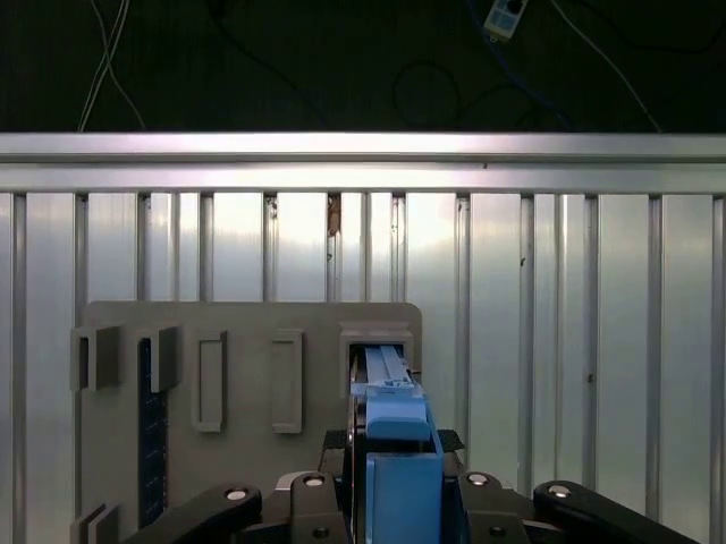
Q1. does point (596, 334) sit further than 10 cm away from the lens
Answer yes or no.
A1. yes

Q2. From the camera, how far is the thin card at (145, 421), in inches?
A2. 9.9 in or so.

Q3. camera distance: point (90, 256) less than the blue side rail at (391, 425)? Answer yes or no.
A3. no

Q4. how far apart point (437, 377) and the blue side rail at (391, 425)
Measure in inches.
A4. 6.5 in or so.

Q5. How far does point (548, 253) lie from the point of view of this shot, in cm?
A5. The depth is 27.9 cm.

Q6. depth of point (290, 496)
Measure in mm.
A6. I'd say 105 mm.

